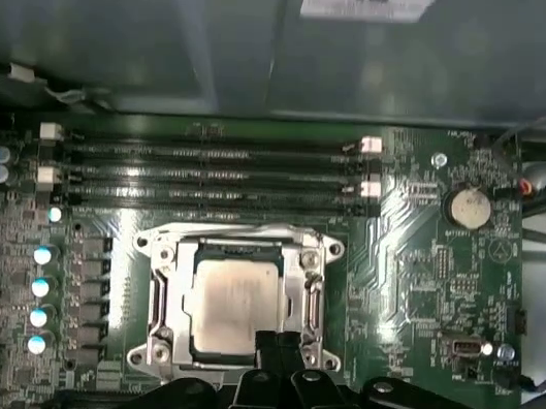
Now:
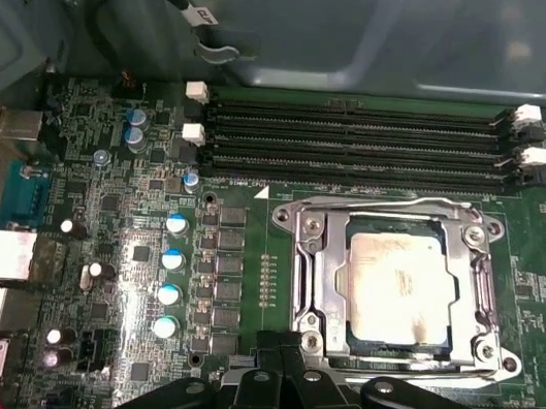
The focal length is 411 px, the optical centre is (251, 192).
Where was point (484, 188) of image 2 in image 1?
[330, 212]
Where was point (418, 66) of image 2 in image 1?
[264, 102]
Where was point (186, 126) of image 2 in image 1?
[40, 170]
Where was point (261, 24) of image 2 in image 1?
[95, 76]
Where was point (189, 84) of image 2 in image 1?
[42, 126]
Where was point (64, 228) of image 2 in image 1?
out of view
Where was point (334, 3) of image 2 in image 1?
[152, 67]
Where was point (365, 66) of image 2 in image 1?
[215, 101]
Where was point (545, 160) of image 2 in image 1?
[378, 194]
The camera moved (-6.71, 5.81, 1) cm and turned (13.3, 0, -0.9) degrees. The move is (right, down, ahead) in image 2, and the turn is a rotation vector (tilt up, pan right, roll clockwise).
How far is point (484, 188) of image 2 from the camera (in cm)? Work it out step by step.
In image 1: (330, 212)
Lens distortion: small
Without the rotation = (330, 212) rotated by (-13.3, 0, 0.9) degrees = (332, 312)
Disparity in x = 332 - 484 = -152 px
Pixels from centre = 332 - 251 = 81 px
Depth = (focal length · move right - pixels from centre · move ahead) / disparity = (411 · (-6.71) - 81 · 1) / (-152) = (-2757.81 - 81) / (-152) = -2838.81 / (-152) = 18.7 cm
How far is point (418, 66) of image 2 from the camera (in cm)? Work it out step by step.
In image 1: (264, 102)
Lens distortion: small
Without the rotation = (264, 102) rotated by (-13.3, 0, 0.9) degrees = (264, 199)
Disparity in x = 264 - 418 = -154 px
Pixels from centre = 264 - 251 = 13 px
Depth = (focal length · move right - pixels from centre · move ahead) / disparity = (411 · (-6.71) - 13 · 1) / (-154) = (-2757.81 - 13) / (-154) = -2770.81 / (-154) = 18.0 cm
